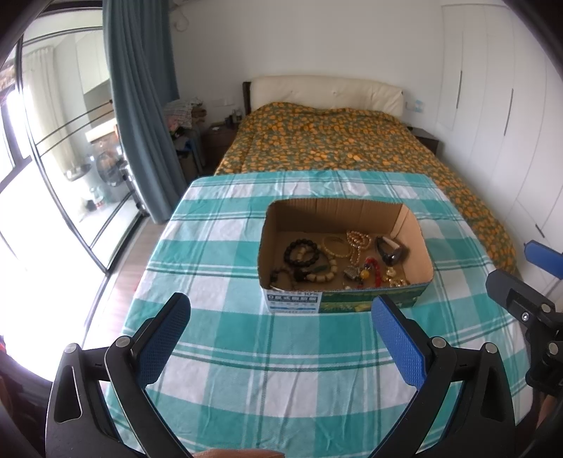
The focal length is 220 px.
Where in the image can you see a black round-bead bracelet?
[299,248]

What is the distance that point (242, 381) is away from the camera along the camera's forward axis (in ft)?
0.882

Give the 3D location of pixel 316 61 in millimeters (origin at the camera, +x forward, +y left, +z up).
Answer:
(1703, -381, 1767)

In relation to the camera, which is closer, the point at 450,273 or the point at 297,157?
the point at 450,273

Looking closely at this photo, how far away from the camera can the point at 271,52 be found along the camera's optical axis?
1.652m

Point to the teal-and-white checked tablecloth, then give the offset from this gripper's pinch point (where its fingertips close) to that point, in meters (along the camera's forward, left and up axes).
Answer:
(218, 247), offset (0.342, 0.135, 0.005)

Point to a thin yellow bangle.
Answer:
[336, 245]

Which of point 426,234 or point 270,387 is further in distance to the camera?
point 426,234

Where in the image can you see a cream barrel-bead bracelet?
[326, 270]

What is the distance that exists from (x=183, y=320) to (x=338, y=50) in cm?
252.5

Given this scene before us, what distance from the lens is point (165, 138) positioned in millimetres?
1511

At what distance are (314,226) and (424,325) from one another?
0.306 metres

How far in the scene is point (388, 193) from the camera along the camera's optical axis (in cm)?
58.9

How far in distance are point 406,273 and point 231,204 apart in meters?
0.466

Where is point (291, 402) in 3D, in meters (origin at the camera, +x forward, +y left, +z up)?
(0.243, -0.017, -0.242)

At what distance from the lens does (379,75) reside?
172.2 centimetres

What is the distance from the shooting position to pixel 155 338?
0.071 m

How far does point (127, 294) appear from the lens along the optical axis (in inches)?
47.97

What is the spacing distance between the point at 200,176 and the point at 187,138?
46.7cm

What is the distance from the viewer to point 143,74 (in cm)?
107.4

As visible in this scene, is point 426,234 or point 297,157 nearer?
point 426,234
